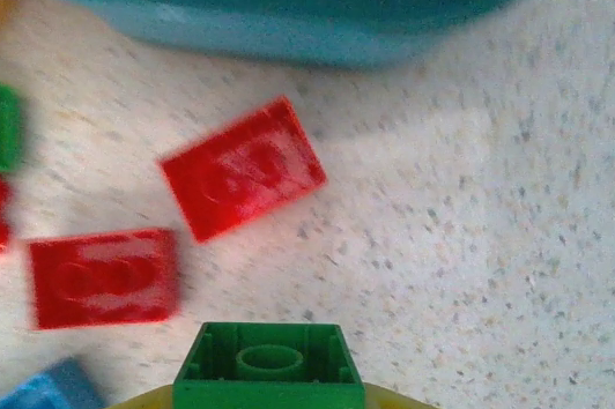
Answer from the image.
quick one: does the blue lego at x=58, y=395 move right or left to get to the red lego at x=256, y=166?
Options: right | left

right

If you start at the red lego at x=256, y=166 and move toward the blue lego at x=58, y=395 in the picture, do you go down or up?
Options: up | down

down

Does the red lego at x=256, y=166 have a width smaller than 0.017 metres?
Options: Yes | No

No

